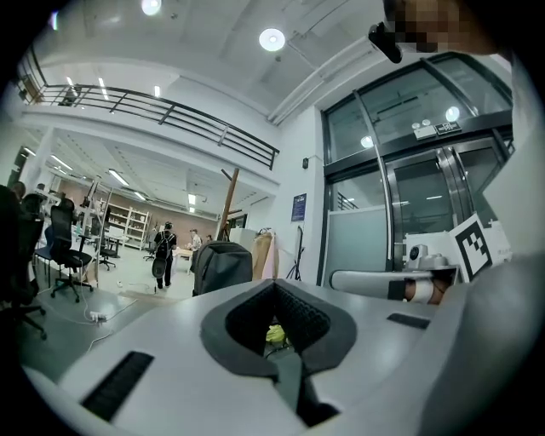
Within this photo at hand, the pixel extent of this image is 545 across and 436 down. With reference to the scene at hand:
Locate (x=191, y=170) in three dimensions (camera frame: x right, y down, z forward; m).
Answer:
(-1.953, -1.117, 2.696)

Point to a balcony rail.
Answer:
(170,110)

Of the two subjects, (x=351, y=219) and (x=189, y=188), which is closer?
(x=351, y=219)

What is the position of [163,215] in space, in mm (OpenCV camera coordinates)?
(-5426, -109, 5322)

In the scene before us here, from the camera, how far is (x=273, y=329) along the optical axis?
3.851 feet

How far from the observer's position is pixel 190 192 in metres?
3.427

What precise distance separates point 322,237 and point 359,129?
210.9cm

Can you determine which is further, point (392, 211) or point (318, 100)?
point (318, 100)

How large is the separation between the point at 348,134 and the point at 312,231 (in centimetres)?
203.1

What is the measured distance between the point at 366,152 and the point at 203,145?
269.7 cm

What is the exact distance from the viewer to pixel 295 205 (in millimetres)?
2217

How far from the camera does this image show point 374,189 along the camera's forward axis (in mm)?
1524

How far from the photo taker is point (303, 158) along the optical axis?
7.246 feet

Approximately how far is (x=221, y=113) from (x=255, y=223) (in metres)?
2.971

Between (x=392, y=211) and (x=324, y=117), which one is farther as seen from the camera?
(x=324, y=117)

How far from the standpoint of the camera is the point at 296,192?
89.89 inches

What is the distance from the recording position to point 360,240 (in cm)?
154.1

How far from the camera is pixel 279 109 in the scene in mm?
2940
